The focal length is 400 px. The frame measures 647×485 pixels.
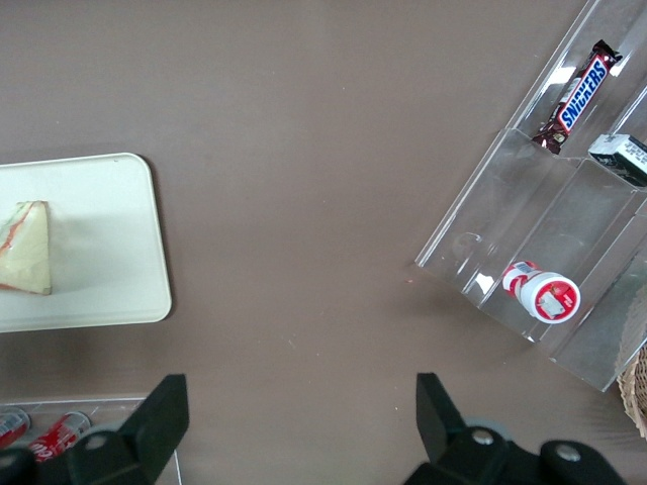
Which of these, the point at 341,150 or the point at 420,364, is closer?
the point at 341,150

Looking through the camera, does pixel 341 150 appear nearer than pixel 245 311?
Yes

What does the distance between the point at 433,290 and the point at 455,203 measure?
132mm

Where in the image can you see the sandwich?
(25,248)

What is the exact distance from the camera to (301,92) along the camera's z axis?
55.9 centimetres

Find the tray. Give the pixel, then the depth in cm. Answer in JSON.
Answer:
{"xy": [102, 243], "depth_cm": 61.9}

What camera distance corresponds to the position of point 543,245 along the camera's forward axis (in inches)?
22.44

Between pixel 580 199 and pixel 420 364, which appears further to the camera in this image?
pixel 420 364

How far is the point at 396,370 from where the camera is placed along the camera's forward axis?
0.625 metres

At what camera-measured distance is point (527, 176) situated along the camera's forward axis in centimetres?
55.4

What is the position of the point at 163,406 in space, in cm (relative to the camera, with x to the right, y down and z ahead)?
(-5.1, 5.1, 12.3)

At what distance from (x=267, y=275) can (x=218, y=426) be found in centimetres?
27.6

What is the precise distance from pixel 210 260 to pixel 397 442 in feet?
1.362

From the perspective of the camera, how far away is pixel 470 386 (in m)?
0.620

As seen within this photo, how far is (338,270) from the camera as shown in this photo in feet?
1.975

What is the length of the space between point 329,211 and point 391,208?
91mm

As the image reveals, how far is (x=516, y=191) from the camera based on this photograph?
560mm

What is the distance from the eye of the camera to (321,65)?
551mm

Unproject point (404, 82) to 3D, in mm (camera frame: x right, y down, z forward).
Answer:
(103, -215, 549)
